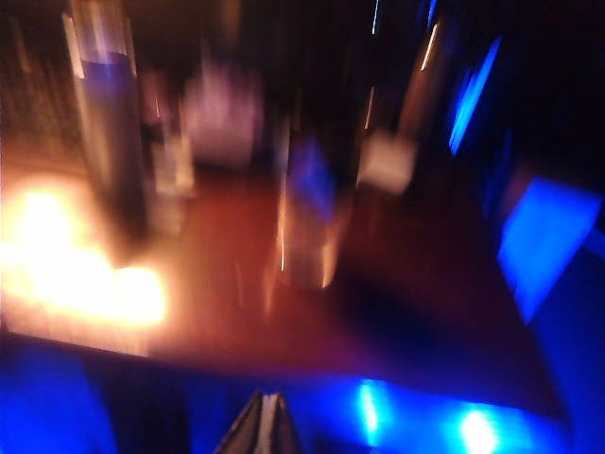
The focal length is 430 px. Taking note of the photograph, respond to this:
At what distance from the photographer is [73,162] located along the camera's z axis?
21.84 inches

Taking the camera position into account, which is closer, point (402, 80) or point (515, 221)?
point (515, 221)

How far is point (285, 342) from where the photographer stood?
0.390 m

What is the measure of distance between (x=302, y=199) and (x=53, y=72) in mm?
583

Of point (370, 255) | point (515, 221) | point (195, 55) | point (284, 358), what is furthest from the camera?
point (195, 55)

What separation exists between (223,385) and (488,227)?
0.420 metres

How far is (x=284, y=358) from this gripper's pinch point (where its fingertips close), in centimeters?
29.2

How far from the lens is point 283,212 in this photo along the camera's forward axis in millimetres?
458

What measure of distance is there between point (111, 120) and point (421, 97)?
486 millimetres

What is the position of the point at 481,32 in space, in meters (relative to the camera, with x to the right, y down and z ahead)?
(0.361, -0.413, 0.912)

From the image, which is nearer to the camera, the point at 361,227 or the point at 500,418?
the point at 500,418

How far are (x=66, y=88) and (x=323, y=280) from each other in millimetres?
510

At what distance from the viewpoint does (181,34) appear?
0.796 m

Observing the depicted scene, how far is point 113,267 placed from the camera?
1.393ft

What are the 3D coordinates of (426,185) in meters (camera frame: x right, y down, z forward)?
(0.182, -0.066, 0.672)

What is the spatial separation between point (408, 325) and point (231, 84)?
0.425 m

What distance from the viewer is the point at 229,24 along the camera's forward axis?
2.613 feet

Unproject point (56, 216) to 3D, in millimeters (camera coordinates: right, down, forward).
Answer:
(-265, -13, 450)

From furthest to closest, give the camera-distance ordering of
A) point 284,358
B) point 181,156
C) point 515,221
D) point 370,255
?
point 515,221 > point 181,156 > point 370,255 > point 284,358

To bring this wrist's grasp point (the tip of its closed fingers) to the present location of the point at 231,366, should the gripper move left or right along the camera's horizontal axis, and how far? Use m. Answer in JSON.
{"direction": "left", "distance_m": 0.060}

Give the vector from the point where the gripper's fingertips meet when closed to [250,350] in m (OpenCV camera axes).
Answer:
(-0.043, 0.070, 0.283)

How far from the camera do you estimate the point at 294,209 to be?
1.460 ft

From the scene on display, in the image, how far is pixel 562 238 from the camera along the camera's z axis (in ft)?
2.360

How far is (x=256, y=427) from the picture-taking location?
8.5 centimetres

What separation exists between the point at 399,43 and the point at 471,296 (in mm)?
571

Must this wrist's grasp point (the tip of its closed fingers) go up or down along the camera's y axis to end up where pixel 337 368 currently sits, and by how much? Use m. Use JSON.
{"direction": "down", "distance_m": 0.086}
